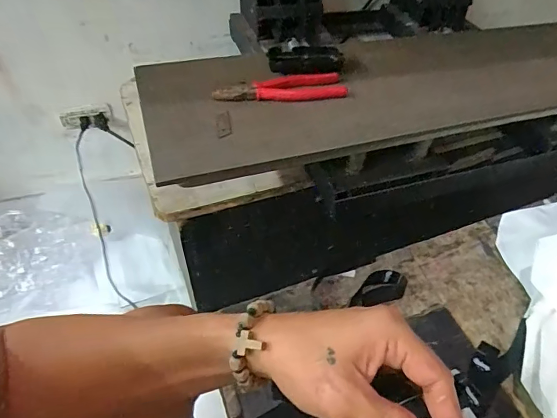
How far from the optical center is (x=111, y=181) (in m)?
1.235

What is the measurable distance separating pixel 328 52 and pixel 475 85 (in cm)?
22.4

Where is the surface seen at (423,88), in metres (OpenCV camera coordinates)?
(0.216, -0.179, 0.606)

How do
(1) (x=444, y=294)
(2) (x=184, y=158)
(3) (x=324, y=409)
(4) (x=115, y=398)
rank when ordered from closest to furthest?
(3) (x=324, y=409) < (4) (x=115, y=398) < (2) (x=184, y=158) < (1) (x=444, y=294)

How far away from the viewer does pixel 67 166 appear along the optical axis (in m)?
1.170

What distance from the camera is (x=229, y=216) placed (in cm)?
66.9

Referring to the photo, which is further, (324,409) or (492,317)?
(492,317)

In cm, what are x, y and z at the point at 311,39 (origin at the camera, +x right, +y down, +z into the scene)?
(7.6, -38.3, 94.7)

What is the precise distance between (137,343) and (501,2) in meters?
1.463

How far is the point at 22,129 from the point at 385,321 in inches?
43.93

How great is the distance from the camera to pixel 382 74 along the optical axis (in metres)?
0.646

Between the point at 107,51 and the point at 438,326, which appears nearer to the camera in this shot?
the point at 438,326

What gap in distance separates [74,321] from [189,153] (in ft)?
0.725

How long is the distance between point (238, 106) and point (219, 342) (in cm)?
35.3

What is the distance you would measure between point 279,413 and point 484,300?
31.3cm

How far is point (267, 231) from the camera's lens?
684 millimetres

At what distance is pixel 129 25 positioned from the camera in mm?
963

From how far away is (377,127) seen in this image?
0.536 m

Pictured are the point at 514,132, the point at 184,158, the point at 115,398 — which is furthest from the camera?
the point at 514,132

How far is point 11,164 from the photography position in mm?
1124

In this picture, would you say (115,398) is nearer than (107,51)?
Yes

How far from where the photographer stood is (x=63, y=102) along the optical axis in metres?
1.057

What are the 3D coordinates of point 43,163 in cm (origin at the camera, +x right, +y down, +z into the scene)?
(-59.2, -11.9, 116.1)
